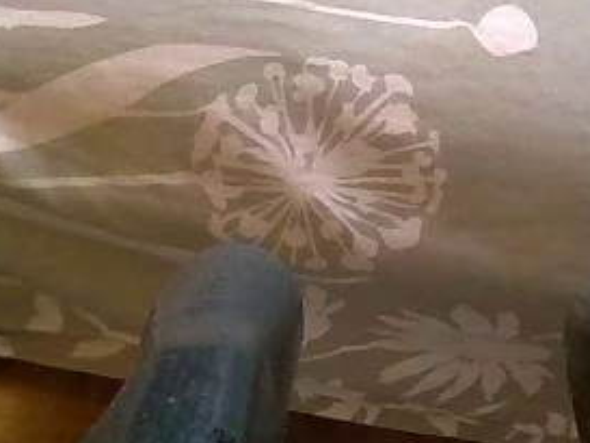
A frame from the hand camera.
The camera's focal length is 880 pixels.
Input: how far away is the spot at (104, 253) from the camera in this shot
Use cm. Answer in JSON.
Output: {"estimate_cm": 32.2}
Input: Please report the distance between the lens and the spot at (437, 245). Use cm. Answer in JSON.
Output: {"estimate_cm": 29.9}
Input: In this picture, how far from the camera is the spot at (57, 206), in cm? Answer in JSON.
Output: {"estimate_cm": 30.6}
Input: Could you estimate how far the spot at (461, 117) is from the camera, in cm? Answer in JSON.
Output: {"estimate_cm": 28.8}
